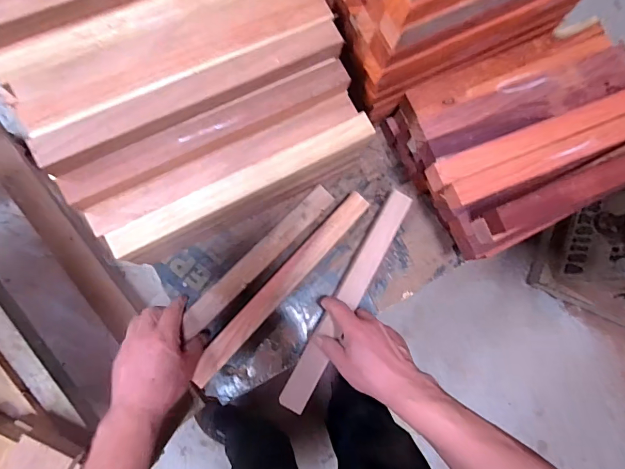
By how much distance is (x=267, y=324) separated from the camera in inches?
21.15

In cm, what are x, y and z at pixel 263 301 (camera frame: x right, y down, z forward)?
(-6.5, 9.0, 52.1)

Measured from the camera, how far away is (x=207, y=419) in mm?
1150

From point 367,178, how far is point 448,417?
0.339 metres

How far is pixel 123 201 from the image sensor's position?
421 mm

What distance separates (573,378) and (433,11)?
1396mm

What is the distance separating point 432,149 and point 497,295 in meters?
1.001

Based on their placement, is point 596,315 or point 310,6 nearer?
point 310,6

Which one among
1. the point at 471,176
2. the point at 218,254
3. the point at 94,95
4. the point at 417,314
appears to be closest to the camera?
the point at 94,95

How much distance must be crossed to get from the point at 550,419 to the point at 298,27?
1.427m

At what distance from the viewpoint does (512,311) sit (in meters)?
1.314

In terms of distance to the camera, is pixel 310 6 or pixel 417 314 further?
pixel 417 314

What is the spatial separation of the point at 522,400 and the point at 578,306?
36.9 cm

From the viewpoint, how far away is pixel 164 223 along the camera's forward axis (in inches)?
16.39

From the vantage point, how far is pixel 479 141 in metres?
0.493

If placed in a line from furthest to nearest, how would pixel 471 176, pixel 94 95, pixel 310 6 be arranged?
pixel 471 176 → pixel 310 6 → pixel 94 95

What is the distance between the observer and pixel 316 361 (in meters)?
0.514

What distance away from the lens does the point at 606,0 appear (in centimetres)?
154.8

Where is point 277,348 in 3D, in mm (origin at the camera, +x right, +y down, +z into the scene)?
(-48, 156, 534)

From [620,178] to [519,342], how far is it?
100.1 cm

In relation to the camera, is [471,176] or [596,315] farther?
[596,315]

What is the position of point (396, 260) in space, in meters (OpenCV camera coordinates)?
(0.123, 0.037, 0.573)

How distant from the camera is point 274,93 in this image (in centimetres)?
43.0
